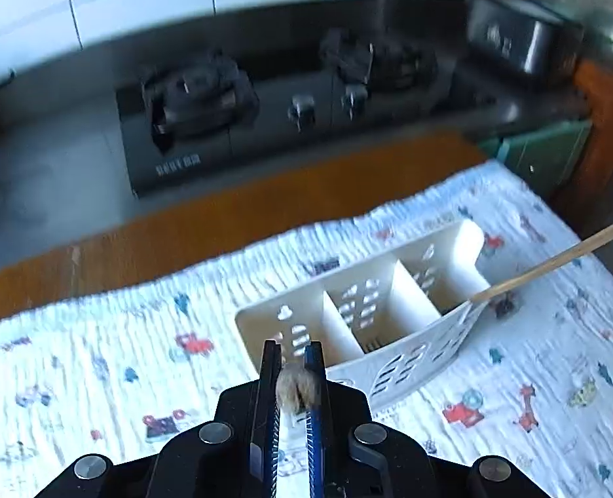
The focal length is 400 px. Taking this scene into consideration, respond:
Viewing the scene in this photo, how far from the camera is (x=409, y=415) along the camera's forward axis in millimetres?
340

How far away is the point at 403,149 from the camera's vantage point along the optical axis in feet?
2.039

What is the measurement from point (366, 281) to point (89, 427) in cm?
29.4

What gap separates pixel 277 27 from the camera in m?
0.910

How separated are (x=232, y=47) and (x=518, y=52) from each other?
706 millimetres

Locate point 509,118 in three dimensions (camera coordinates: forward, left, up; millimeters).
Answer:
(741, -428, 272)

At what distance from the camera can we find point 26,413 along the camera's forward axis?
32.2cm

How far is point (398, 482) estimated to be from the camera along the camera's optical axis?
0.203 feet

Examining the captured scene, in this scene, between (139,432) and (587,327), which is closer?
(139,432)

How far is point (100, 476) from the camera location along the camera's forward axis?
0.059 m

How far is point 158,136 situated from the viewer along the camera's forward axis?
0.660 m

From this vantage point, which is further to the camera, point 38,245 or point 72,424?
point 38,245

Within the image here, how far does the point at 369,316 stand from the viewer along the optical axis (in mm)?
330

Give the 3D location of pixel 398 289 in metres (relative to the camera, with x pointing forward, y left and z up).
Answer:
(0.310, -0.072, -0.032)

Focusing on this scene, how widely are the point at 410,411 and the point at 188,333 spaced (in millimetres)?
232

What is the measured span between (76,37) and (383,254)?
0.873 metres

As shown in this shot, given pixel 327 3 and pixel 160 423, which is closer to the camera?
pixel 160 423

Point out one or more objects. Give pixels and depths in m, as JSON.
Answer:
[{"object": "white divided caddy", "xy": [374, 314], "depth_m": 0.331}, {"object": "chopstick", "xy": [551, 265], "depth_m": 0.238}, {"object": "printed cloth", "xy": [133, 384], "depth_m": 0.355}]
